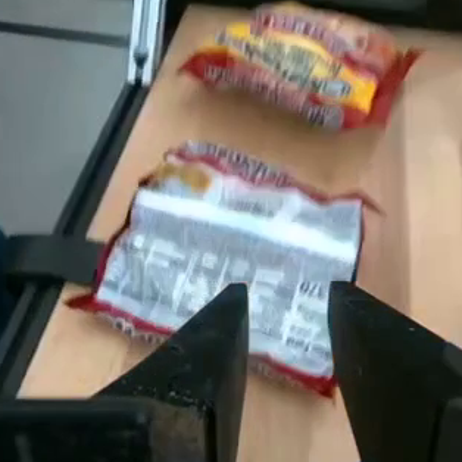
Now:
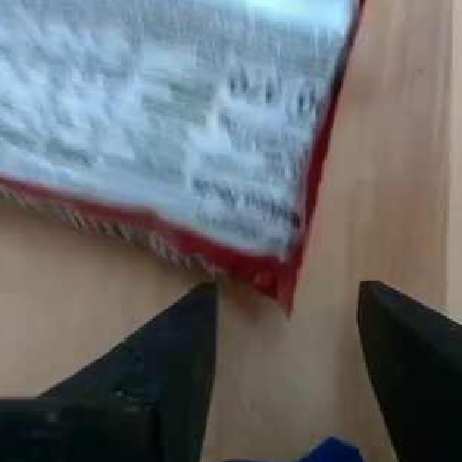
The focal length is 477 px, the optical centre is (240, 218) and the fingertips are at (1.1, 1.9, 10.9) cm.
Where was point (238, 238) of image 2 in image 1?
[309, 367]
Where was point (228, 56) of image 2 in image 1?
[300, 275]
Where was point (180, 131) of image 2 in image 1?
[279, 314]
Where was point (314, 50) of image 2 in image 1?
[340, 270]
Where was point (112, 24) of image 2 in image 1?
[240, 256]
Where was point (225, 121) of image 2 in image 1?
[300, 308]
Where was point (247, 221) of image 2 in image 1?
[313, 358]
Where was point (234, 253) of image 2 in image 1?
[306, 375]
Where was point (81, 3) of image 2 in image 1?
[224, 244]
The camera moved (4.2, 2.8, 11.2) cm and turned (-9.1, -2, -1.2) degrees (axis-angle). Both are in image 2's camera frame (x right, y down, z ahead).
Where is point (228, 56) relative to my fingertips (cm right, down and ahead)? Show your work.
Same point in image 1: (300, 275)
Lens distortion: small
Without the rotation = (300, 275) rotated by (9.1, 2, 1.2) degrees = (316, 200)
Shift in y = 200 - 56 = 144 px
Pixels from centre = 200 - 218 = -18 px
Depth = (focal length * move down - pixels from centre * move ahead) / shift = (477 * 2.8 - (-18) * 11.2) / 144 = (1335.6 - (-201.6)) / 144 = 1537.2 / 144 = 10.7 cm
Right of the camera = (x - centre x) * depth / focal length = (228 - 240) * 10.7 / 477 = -0.3 cm
Down from the camera = (y - centre y) * depth / focal length = (56 - 218) * 10.7 / 477 = -3.6 cm
From the fingertips = (right, down, depth) - fingertips = (-0.3, -3.6, 10.7) - (1.1, 1.9, 10.9) = (-1.4, -5.5, -0.2) cm
Would closing now pinch that exact spot? no
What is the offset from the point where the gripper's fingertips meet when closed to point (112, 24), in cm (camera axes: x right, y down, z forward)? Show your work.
Same point in image 1: (240, 256)
Lens distortion: small
Without the rotation = (240, 256) rotated by (9.1, 2, 1.2) degrees = (257, 180)
Shift in y = 180 - 24 = 156 px
Pixels from centre = 180 - 218 = -38 px
Depth = (focal length * move down - pixels from centre * move ahead) / shift = (477 * 2.8 - (-38) * 11.2) / 156 = (1335.6 - (-425.6)) / 156 = 1761.2 / 156 = 11.3 cm
Right of the camera = (x - centre x) * depth / focal length = (112 - 240) * 11.3 / 477 = -3.0 cm
Down from the camera = (y - centre y) * depth / focal length = (24 - 218) * 11.3 / 477 = -4.6 cm
From the fingertips = (right, down, depth) - fingertips = (-3.0, -4.6, 11.3) - (1.1, 1.9, 10.9) = (-4.1, -6.5, 0.4) cm
Would closing now pinch that exact spot? no
